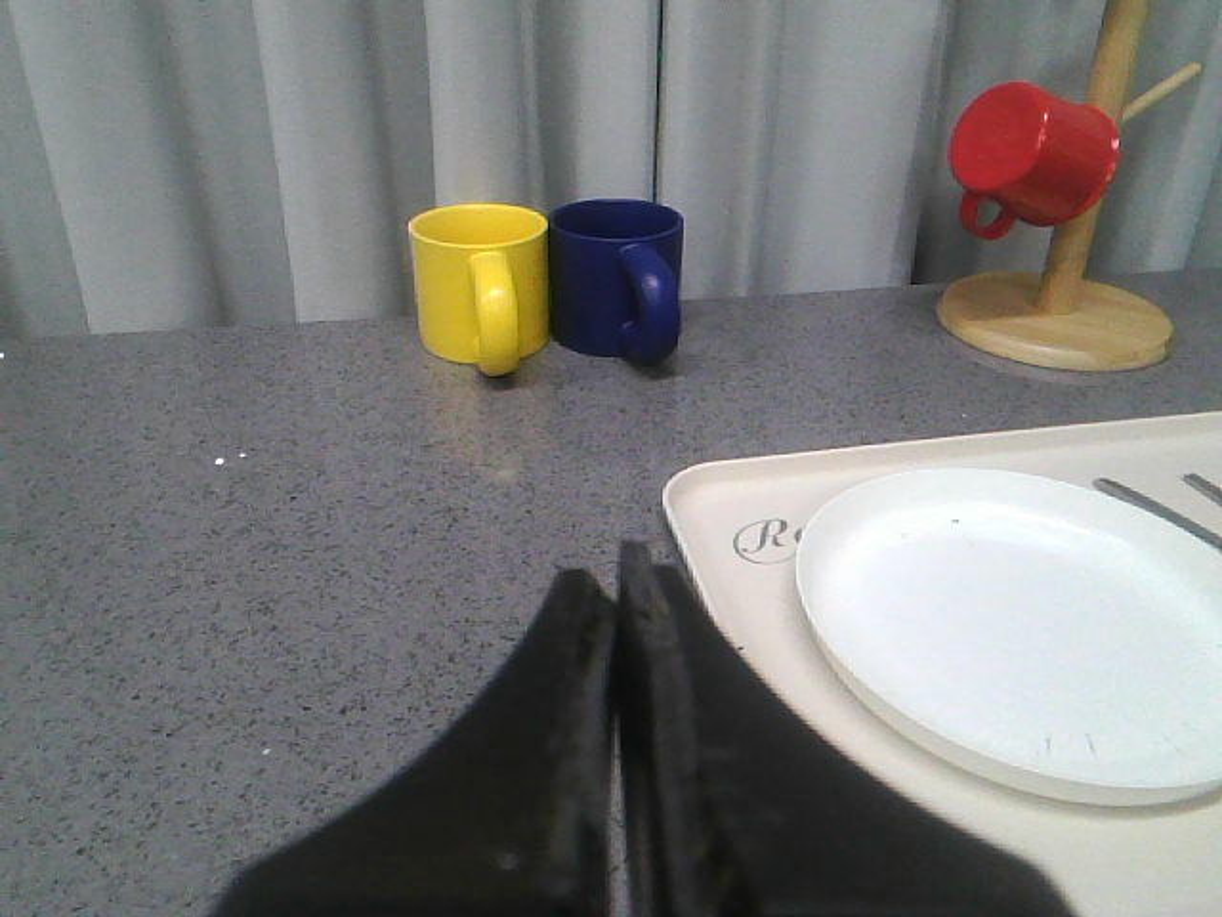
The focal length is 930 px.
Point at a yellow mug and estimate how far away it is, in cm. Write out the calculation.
Location: (478, 253)
Endpoints: (417, 289), (547, 289)
Size in the image = 547 - 417 = 130 px
Physical size ≈ 8.2 cm
Depth = focal length · physical size / size in the image = 930 · 8.2 / 130 = 58.7 cm
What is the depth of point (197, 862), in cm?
29.3
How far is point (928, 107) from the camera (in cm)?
65.1
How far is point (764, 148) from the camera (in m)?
0.661
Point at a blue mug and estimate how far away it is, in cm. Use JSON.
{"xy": [613, 249], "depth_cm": 57.2}
